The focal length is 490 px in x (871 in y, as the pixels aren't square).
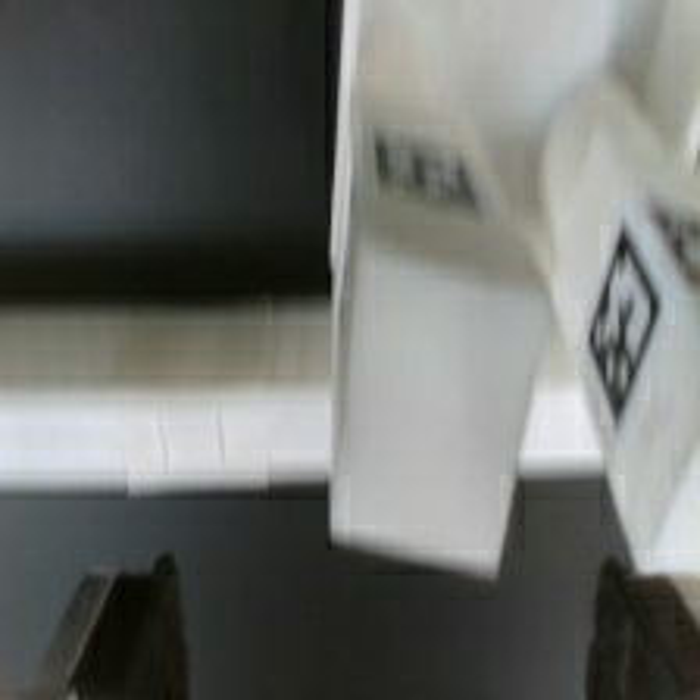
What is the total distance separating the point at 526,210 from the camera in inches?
6.83

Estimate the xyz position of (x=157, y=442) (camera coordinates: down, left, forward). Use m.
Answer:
(0.019, 0.067, 0.168)

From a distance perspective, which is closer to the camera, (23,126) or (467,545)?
(467,545)

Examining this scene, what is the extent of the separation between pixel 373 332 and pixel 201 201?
117mm

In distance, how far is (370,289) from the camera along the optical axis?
7.4 centimetres

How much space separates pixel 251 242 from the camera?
0.589 feet

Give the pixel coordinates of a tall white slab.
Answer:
(439,314)

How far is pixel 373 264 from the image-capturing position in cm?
7.3

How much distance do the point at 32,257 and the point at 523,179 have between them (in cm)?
17.6

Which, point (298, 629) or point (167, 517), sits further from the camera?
point (298, 629)

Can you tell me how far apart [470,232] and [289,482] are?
148mm

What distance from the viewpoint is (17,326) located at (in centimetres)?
17.7

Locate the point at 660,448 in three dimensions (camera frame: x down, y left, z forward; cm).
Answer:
(1.2, -6.2, 10.1)

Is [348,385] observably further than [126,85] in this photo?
No

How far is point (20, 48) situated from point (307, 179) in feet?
0.306

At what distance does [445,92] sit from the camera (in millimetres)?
160

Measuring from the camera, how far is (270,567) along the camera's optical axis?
0.765 ft

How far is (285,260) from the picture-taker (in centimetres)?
18.2
